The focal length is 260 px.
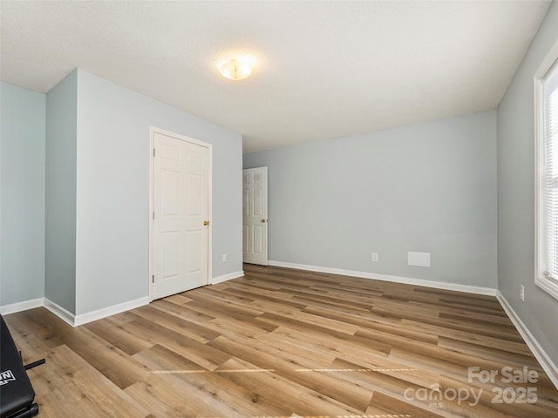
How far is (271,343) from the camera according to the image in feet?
7.23

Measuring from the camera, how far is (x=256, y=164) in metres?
5.98

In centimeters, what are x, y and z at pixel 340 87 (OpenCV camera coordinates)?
(70, -138, 294)

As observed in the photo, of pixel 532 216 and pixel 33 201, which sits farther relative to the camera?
pixel 33 201

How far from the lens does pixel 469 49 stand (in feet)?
7.37

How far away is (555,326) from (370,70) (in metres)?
2.51

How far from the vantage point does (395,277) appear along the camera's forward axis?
13.9 feet

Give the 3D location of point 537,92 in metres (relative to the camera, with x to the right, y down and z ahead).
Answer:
(2.03, -0.91, 2.03)

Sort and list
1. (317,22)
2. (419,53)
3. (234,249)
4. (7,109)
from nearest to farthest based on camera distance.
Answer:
(317,22) → (419,53) → (7,109) → (234,249)

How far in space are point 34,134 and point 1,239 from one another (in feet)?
4.11

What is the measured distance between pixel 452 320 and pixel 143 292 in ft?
11.4

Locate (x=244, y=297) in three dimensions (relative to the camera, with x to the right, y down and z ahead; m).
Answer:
(-0.46, 1.17, 3.44)

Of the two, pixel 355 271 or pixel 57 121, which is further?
pixel 355 271

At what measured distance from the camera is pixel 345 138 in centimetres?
478

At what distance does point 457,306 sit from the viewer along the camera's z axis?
312 centimetres

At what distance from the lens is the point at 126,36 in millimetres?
2111

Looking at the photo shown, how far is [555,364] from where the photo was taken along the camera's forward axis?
1696 mm

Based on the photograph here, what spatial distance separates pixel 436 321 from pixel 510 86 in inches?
105

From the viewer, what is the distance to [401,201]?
4.23 meters

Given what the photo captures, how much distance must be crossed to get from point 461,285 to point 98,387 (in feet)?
14.2

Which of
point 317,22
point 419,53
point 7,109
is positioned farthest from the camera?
point 7,109

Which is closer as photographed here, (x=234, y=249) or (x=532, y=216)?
(x=532, y=216)

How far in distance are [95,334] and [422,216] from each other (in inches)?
172
